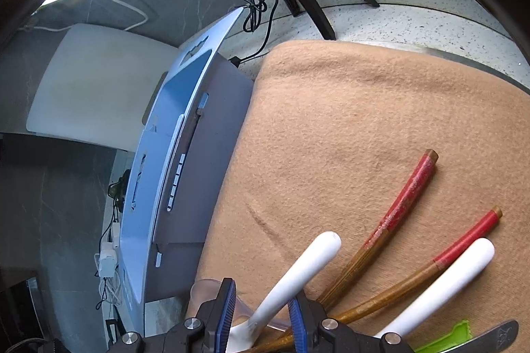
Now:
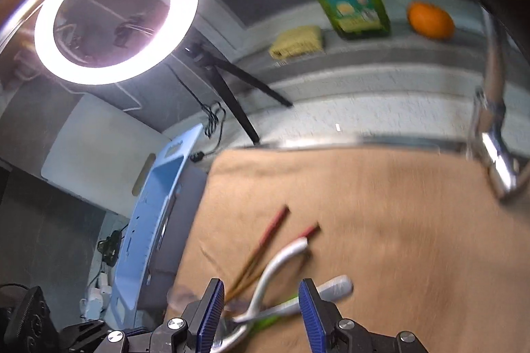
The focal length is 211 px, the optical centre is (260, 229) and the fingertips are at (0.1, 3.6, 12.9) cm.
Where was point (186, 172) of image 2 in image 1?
[216, 75]
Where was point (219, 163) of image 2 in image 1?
[278, 57]
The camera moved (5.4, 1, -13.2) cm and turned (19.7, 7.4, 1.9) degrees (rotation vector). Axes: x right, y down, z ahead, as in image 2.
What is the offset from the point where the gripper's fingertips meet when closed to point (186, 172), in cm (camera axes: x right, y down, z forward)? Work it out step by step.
Match in image 1: (216, 75)
Lens distortion: too large to triangulate
Depth ≈ 30.4 cm
Right of the camera ≈ -11.5 cm
Down from the camera ≈ -8.8 cm
From the fingertips = (right, down, depth) - fingertips = (-11.5, -8.8, 30.4) - (0.1, 3.6, 12.9) = (-11.6, -12.4, 17.5) cm
Between the fingers? no
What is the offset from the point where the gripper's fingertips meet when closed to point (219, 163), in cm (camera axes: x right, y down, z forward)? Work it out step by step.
Match in image 1: (278, 57)
Lens distortion: too large to triangulate
Depth ≈ 31.0 cm
Right of the camera ≈ -6.3 cm
Down from the camera ≈ -10.2 cm
From the fingertips = (right, down, depth) - fingertips = (-6.3, -10.2, 31.0) - (0.1, 3.6, 12.9) = (-6.4, -13.8, 18.1) cm
Between the fingers? no
